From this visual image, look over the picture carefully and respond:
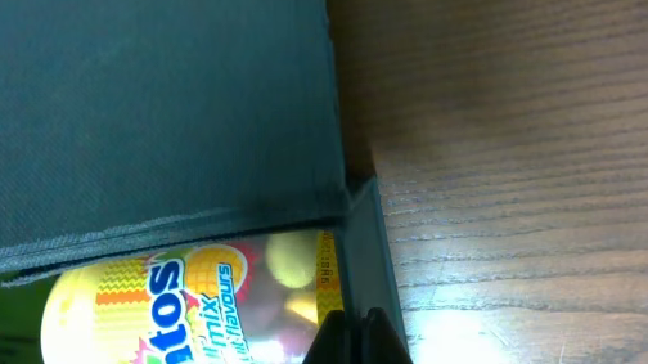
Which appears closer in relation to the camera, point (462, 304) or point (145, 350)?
point (145, 350)

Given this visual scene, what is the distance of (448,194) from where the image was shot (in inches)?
5.96

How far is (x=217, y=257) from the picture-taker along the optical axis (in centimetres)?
12.6

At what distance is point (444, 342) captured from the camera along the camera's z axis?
158 millimetres

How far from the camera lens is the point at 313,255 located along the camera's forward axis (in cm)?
11.8

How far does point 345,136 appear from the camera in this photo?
6.14 inches

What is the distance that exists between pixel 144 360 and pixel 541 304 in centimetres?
13.7

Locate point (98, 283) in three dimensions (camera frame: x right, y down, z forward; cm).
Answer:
(-7.1, 3.2, 13.5)

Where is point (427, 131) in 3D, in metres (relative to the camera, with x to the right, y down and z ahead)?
(0.038, -0.018, 0.150)

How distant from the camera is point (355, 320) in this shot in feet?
0.283

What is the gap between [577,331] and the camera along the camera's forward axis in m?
0.148

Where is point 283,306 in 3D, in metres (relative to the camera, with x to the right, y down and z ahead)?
(-0.011, 0.035, 0.116)

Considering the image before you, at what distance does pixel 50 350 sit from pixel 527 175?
169 mm

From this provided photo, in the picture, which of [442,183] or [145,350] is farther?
[442,183]

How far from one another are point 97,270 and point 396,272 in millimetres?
103

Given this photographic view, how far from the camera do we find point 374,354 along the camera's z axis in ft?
0.234

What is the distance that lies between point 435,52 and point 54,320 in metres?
0.154

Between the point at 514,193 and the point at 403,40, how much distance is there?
68 mm

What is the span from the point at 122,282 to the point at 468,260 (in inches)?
4.66

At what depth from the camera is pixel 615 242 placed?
0.142 metres
